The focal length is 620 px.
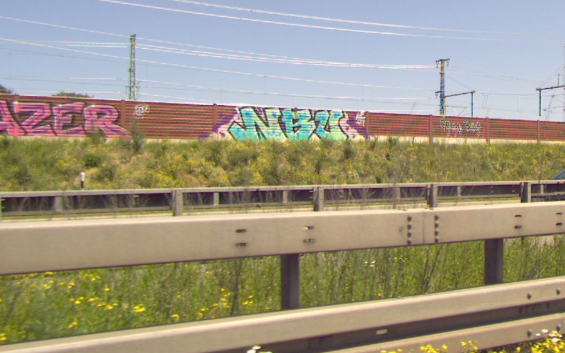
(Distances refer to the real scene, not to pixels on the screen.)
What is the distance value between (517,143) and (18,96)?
103 ft

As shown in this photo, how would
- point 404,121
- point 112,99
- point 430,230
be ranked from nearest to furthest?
point 430,230 < point 112,99 < point 404,121

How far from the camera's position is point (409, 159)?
3712cm

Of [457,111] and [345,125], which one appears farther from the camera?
[457,111]

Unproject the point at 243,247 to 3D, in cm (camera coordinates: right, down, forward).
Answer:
(-17, 31, 291)

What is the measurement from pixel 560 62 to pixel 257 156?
56.9 ft

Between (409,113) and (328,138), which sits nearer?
(328,138)

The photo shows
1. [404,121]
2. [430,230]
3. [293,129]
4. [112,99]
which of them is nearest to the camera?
[430,230]

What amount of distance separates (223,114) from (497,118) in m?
20.7

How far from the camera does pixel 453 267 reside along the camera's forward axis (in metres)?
4.98

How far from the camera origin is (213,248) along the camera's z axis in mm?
2828

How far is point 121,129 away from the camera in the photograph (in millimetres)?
35794

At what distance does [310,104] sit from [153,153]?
1090 cm

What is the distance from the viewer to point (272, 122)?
127 feet

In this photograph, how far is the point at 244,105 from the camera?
38.0m

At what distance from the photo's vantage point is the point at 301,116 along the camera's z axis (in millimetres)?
39229

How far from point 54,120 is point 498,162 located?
86.6ft

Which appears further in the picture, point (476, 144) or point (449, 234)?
point (476, 144)

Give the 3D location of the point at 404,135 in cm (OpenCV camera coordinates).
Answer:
(838, -269, 4165)

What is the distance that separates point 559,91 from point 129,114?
23.1 m

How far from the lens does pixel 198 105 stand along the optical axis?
3716 cm

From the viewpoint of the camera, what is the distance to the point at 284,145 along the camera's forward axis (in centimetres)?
3675

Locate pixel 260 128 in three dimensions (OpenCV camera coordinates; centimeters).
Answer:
(-121, -284, 3841)
